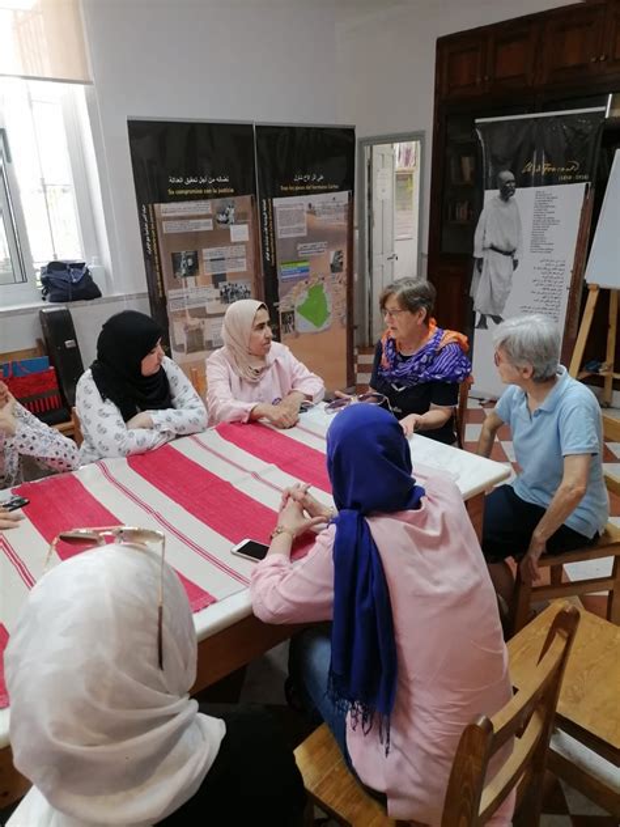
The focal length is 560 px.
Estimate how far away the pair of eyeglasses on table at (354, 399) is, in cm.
215.4
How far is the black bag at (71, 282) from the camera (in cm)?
313.7
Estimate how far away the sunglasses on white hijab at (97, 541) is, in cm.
85.5
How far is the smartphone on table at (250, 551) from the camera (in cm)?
127.9
